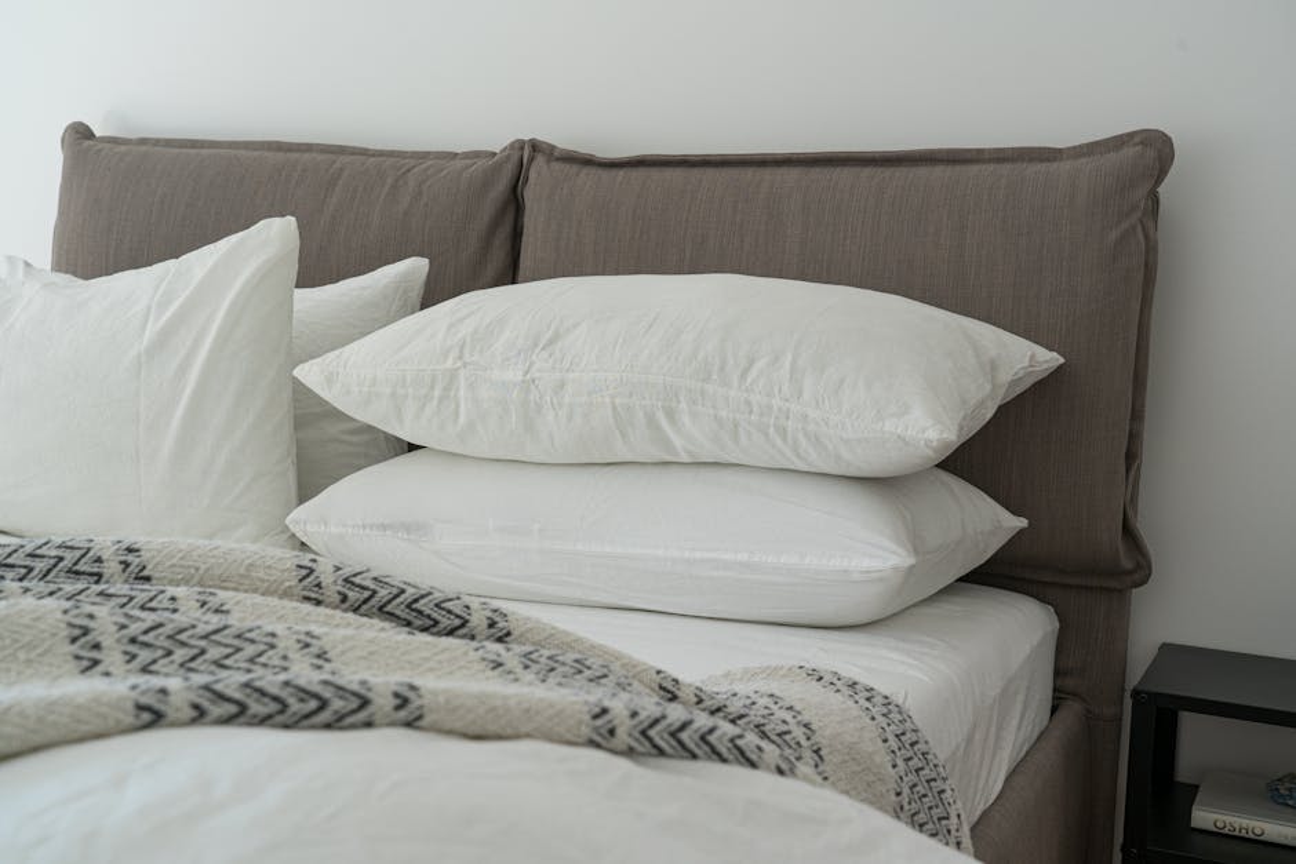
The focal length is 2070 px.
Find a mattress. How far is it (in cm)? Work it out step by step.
Position in the image: (902, 657)
Endpoints: (501, 604), (1051, 695)
Size in pixels = sqrt((1051 - 501)^2 + (695 - 604)^2) = 557 px
Actual size ≈ 47.2 cm
Depth = focal length * actual size / size in pixels = 2070 * 47.2 / 557 = 175.4 cm
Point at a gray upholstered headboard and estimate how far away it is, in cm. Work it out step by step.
Position in the image: (757, 223)
Endpoints: (71, 149), (1146, 339)
Size in pixels = sqrt((1146 - 71)^2 + (339 - 149)^2) = 1092 px
Actual size ≈ 110.8 cm
Depth = focal length * actual size / size in pixels = 2070 * 110.8 / 1092 = 210.0 cm
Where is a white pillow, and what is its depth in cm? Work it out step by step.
Position in the image: (683, 374)
Endpoints: (297, 374), (1052, 368)
Size in pixels = sqrt((1052 - 297)^2 + (374 - 368)^2) = 755 px
Actual size ≈ 66.8 cm
Depth = focal length * actual size / size in pixels = 2070 * 66.8 / 755 = 183.1 cm
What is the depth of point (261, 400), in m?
2.046
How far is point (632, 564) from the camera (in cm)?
179.7
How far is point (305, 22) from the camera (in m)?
2.580
